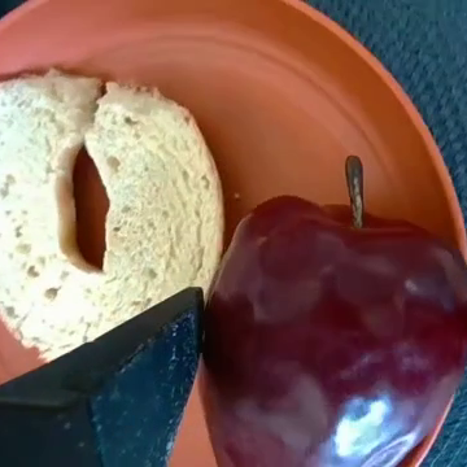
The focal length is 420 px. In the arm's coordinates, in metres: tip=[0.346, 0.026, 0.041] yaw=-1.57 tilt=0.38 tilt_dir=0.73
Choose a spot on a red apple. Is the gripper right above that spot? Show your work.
Red apple: pixel (337, 311)
Where the gripper would land: (336, 301)
Error right in the image ≈ 0.005 m
Error up in the image ≈ 0.004 m
Image right, in the arm's axes = (cos(yaw), sin(yaw)) = (cos(-1.57), sin(-1.57)) = (0.001, -1.000)
Image up, in the arm's axes = (-sin(yaw), cos(yaw)) = (1.000, 0.001)
Move = error right · image right + error up · image up = 0.005 · (0.001, -1.000) + 0.004 · (1.000, 0.001) = (0.004, -0.005) m
New position = tip + move = (0.346, 0.026) + (0.004, -0.005) = (0.350, 0.021) m
Length of the move = √(0.004² + (-0.005)²) = 0.006 m
Lined up (within 0.02 m)? 0.006 < 0.02, so yes
